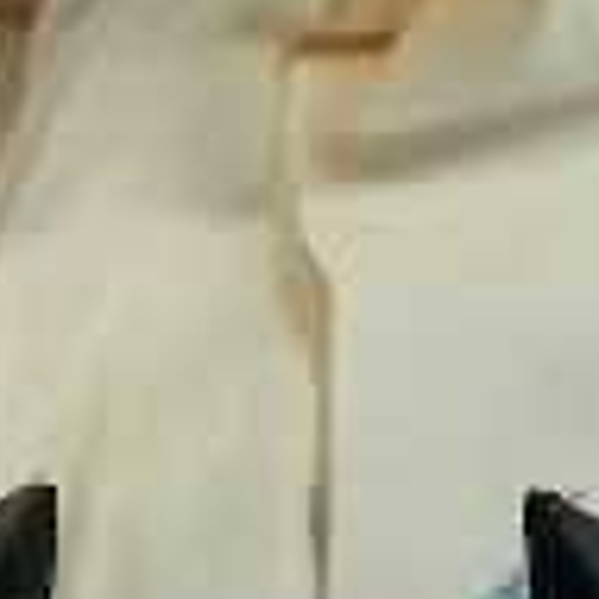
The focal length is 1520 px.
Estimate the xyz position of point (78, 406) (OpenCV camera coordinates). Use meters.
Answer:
(-0.036, 0.017, 0.245)

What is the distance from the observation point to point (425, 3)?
0.866 feet

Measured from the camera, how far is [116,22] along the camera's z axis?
22.1 centimetres

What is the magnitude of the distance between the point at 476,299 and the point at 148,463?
7.8 cm

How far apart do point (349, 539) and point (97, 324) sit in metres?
0.081

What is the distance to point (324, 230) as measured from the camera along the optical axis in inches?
10.41

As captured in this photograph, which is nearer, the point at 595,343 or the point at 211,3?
the point at 211,3

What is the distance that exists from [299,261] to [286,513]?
0.050 meters

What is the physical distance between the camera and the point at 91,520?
0.253 m

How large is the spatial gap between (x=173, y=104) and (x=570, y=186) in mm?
105

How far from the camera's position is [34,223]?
8.94 inches

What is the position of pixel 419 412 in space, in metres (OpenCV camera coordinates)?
(0.024, 0.022, 0.299)

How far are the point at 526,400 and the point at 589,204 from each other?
0.141 ft

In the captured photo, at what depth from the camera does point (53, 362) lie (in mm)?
239

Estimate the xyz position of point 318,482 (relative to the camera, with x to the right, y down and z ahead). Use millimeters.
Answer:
(4, 34, 285)

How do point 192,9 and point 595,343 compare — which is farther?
point 595,343

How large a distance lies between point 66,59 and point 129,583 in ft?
0.313

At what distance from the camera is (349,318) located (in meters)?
0.275

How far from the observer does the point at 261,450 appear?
272 millimetres

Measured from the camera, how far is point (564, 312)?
313 millimetres
